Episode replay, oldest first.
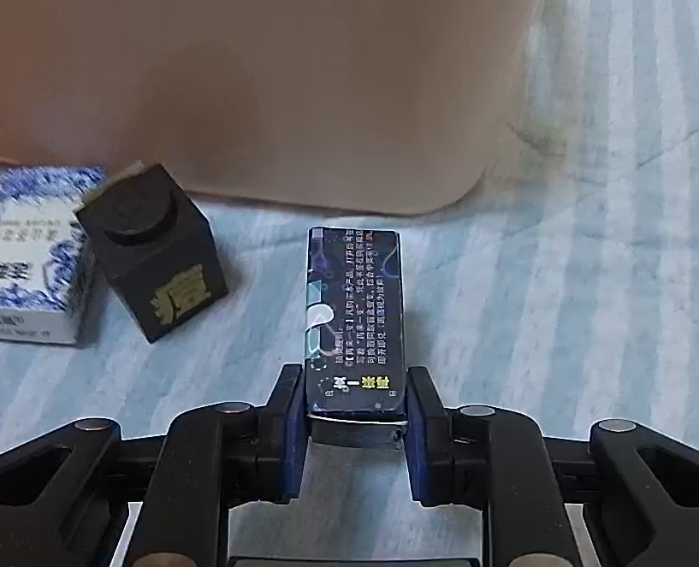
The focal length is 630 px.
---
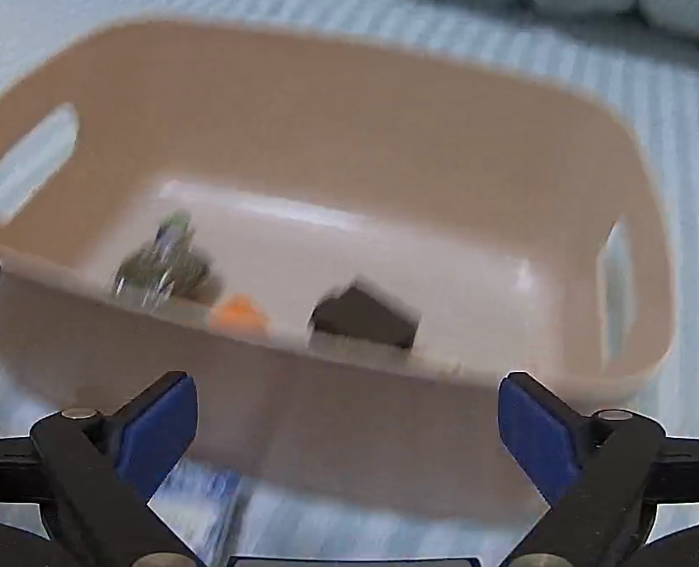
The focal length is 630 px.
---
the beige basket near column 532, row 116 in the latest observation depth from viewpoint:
12 inches
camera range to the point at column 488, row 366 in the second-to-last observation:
8 inches
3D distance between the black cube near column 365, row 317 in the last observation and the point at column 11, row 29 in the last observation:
19 inches
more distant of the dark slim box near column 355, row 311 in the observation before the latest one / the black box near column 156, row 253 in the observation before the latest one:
the black box
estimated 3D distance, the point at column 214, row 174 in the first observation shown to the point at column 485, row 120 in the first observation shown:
4 inches
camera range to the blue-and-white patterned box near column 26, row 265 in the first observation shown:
7 inches
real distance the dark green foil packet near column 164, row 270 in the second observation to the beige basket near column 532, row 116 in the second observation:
8 inches
